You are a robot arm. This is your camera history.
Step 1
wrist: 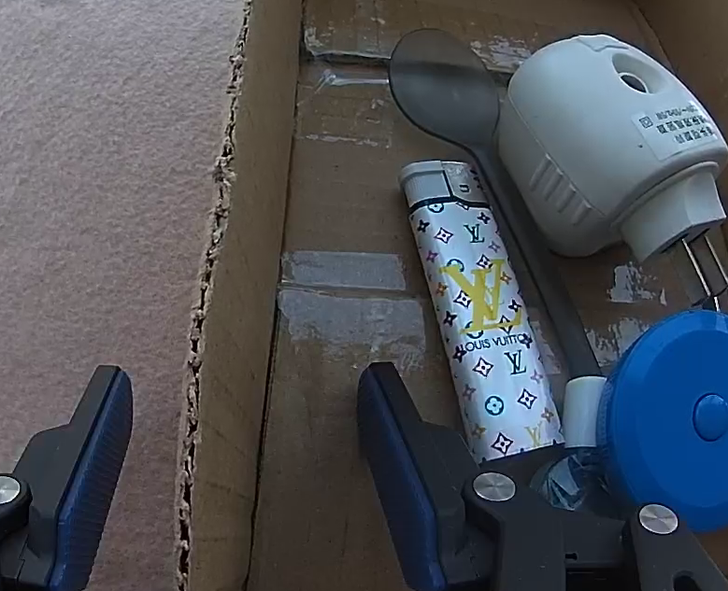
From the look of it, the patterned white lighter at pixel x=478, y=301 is fourteen centimetres from the camera.
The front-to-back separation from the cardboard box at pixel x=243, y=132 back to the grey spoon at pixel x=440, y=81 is eight centimetres.
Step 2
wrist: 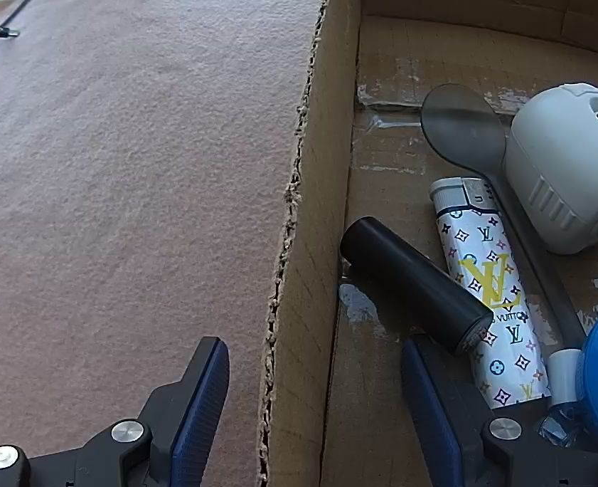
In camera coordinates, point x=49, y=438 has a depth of thirteen centimetres.
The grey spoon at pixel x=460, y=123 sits seventeen centimetres from the camera.
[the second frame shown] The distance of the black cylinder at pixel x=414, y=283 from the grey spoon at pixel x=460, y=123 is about nine centimetres.
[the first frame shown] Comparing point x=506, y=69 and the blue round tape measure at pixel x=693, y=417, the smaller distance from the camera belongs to the blue round tape measure at pixel x=693, y=417.
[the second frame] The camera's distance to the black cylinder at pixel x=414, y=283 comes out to twelve centimetres.
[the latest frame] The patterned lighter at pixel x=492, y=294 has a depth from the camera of twelve centimetres.
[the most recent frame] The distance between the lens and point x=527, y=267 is fourteen centimetres.
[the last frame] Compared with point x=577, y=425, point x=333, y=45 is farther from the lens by four centimetres.
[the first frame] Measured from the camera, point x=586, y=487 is twelve centimetres away.
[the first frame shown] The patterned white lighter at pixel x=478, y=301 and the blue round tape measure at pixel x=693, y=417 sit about six centimetres from each other.
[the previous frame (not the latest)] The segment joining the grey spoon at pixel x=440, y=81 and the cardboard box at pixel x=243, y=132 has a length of ten centimetres.
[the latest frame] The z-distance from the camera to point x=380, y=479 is eleven centimetres.
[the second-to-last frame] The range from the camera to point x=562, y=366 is fourteen centimetres.
